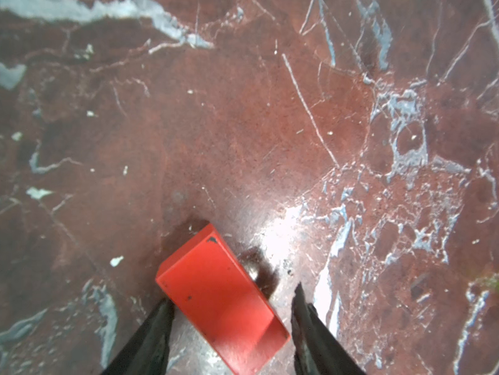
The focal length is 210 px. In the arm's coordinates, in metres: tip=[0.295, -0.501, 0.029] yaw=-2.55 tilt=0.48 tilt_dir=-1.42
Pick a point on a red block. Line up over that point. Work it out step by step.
Red block: at (217, 292)
Where the gripper would land: (231, 305)
Error right in the image ≈ -0.007 m
Error up in the image ≈ 0.009 m
Image right, in the arm's axes = (cos(yaw), sin(yaw)) = (cos(-2.55), sin(-2.55)) = (-0.830, -0.558)
Image up, in the arm's axes = (-sin(yaw), cos(yaw)) = (0.558, -0.830)
Move = error right × image right + error up × image up = -0.007 × (-0.830, -0.558) + 0.009 × (0.558, -0.830) = (0.011, -0.004) m
Target = tip + move = (0.295, -0.501) + (0.011, -0.004) = (0.306, -0.505) m
Distance to move = √(0.011² + (-0.004)²) = 0.012 m
Lined up to begin with (within 0.02 m)? 0.012 < 0.02, so yes
